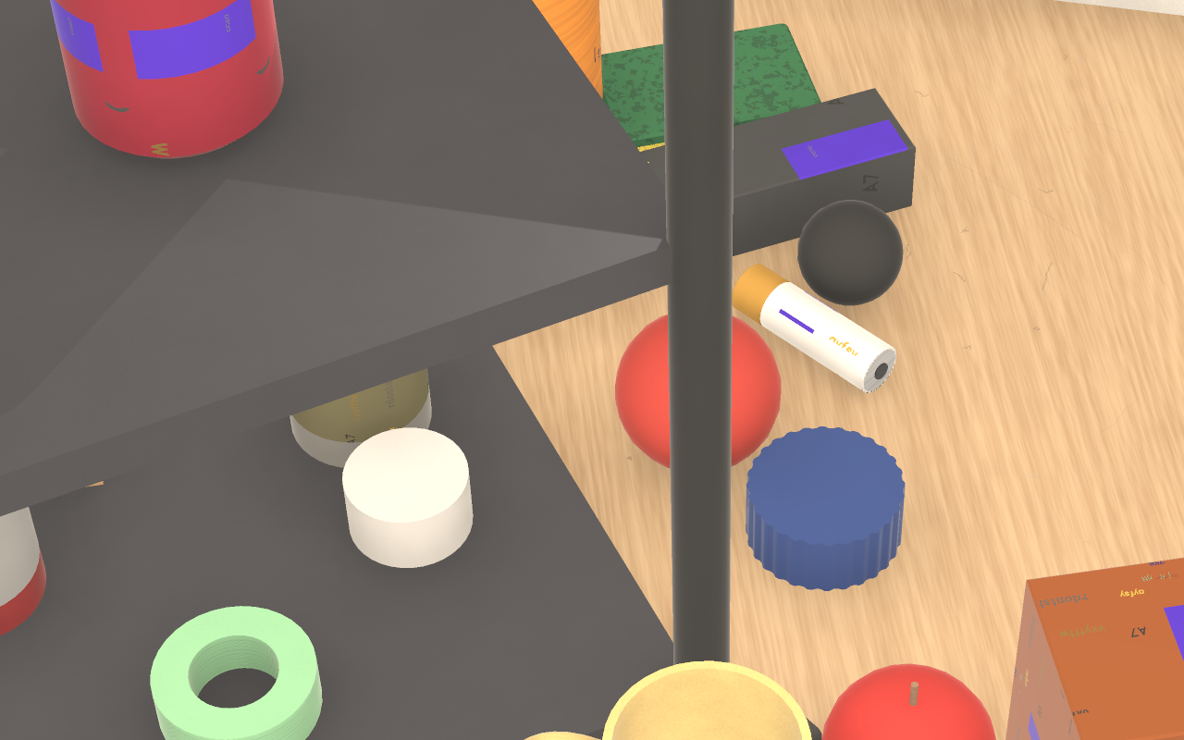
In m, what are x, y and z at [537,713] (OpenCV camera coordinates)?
(-0.019, 0.121, 0.979)

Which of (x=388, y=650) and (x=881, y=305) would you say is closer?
(x=388, y=650)

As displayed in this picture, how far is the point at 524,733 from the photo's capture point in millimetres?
973

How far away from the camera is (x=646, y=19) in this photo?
1.265 meters

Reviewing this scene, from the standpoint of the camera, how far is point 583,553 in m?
1.028

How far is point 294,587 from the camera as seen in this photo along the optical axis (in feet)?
3.351

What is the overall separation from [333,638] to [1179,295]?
0.380 m

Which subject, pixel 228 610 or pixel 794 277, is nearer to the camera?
pixel 228 610

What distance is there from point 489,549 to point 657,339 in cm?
10.1

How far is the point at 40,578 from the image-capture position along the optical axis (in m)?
1.018

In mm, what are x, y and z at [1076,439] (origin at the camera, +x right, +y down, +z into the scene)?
(189, 27, 1081)

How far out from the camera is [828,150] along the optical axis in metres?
1.149

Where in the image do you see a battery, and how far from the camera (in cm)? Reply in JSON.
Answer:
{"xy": [814, 327], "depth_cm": 110.0}

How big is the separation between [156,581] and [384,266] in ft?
0.836

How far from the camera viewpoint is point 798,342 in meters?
1.106

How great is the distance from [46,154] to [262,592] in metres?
0.226

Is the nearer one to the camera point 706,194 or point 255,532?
point 706,194

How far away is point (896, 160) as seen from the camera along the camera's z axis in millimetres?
1151

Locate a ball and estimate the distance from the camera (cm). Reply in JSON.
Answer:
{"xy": [850, 252], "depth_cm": 110.4}
